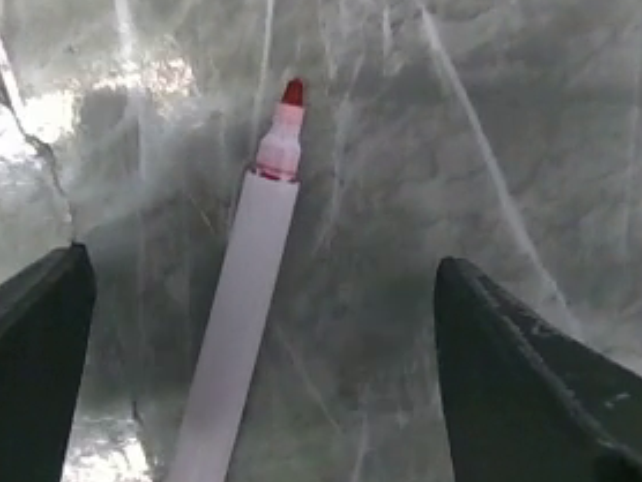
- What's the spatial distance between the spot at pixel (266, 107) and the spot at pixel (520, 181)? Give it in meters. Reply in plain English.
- I get 0.045 m.
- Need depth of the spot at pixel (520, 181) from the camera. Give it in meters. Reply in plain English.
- About 0.155 m.
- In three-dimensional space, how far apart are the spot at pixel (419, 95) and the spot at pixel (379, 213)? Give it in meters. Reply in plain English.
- Estimated: 0.021 m.
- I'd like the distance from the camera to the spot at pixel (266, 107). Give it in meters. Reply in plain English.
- Close to 0.150 m.
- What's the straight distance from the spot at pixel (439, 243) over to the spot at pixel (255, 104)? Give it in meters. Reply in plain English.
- Straight line: 0.040 m.
